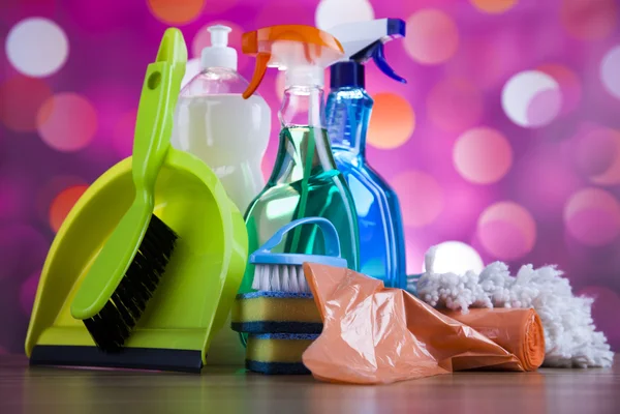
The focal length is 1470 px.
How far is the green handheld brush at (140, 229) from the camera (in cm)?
129.7
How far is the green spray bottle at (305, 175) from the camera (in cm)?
134.3
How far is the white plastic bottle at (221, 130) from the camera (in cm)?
143.1
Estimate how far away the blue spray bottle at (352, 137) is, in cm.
146.0
